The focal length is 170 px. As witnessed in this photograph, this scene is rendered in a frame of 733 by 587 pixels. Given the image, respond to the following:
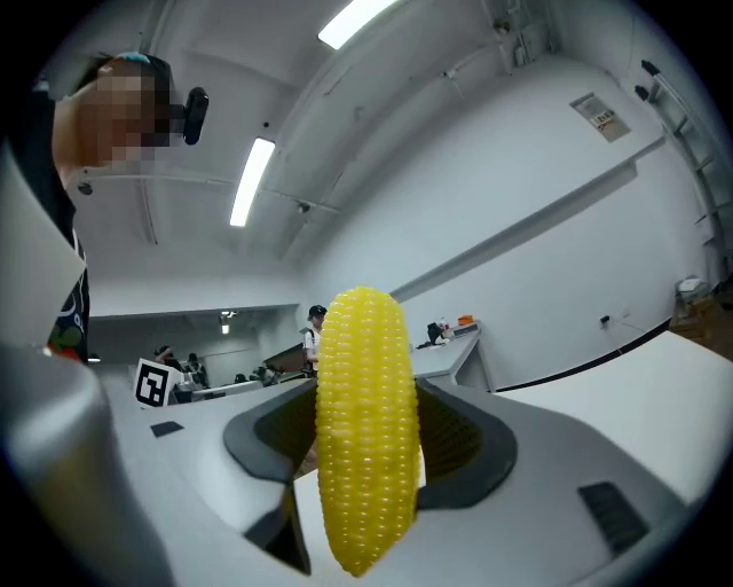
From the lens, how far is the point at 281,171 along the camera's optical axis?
1.905m

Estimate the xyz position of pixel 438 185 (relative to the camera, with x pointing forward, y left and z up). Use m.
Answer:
(1.601, -0.782, 1.165)

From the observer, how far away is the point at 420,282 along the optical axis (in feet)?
6.317

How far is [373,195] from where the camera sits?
219.3 cm

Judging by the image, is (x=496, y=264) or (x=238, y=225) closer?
(x=496, y=264)

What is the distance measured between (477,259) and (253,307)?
11.073 feet

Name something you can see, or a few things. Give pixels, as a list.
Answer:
- yellow corn cob [367, 424]

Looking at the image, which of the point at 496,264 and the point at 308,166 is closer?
the point at 496,264

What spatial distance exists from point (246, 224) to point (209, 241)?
0.954 meters

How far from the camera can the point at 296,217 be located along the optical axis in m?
2.759

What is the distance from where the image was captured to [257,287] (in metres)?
2.864

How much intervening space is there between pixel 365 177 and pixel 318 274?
185.7 centimetres

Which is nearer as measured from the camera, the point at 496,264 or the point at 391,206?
the point at 496,264

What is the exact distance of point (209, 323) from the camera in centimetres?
498.2

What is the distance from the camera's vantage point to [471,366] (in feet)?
4.978

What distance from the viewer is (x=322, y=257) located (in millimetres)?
3072

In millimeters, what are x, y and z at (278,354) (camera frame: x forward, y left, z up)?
(5376, 2970, -2115)

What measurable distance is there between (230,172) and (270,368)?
4.146m
